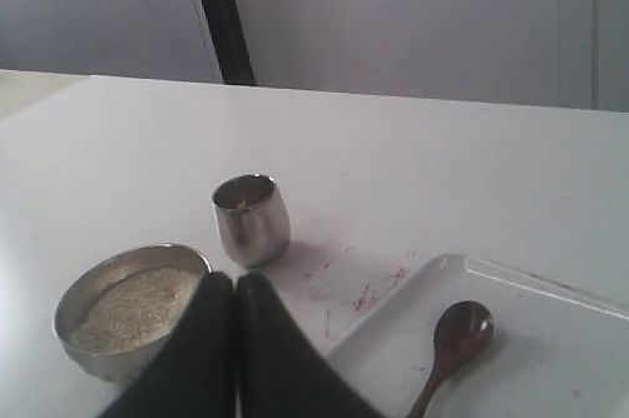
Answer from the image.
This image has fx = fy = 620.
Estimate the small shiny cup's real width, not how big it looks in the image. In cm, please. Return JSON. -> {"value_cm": 7.4}
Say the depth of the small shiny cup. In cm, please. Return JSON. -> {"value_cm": 61.2}
